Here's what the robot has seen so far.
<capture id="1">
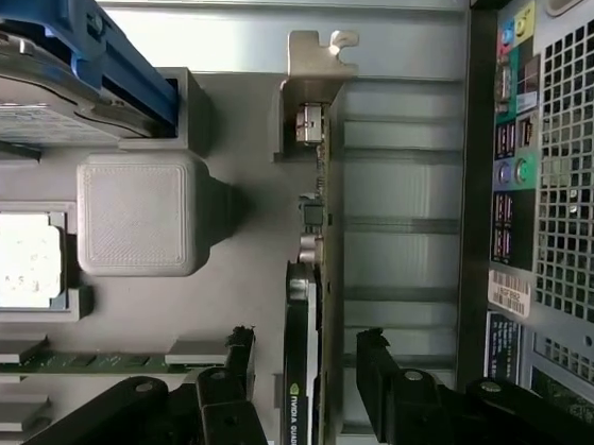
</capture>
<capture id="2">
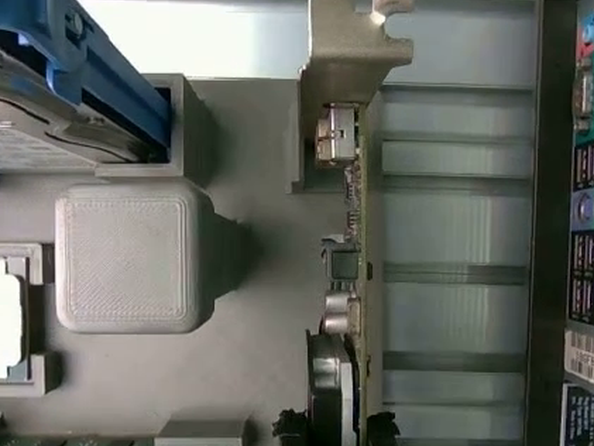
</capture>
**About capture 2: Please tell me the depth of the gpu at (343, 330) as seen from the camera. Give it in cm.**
~15.6 centimeters

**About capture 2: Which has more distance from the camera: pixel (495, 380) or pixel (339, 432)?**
Pixel (495, 380)

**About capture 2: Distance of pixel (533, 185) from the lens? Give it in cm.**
~23.4 centimeters

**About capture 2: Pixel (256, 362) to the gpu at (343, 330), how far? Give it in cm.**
~9.8 centimeters

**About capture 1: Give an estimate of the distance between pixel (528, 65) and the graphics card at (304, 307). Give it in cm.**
~15.1 centimeters

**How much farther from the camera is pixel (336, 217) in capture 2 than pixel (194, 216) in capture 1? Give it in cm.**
15.1 centimeters

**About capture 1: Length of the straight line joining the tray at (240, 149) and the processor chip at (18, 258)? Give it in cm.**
~13.2 centimeters

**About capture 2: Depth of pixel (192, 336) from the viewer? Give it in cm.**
~24.4 centimeters

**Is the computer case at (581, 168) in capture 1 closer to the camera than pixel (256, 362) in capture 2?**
Yes

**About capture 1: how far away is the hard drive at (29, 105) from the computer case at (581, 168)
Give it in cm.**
~19.5 centimeters

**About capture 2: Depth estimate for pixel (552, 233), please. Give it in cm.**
~23.1 centimeters

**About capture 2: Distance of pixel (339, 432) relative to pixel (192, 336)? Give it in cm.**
~12.1 centimeters

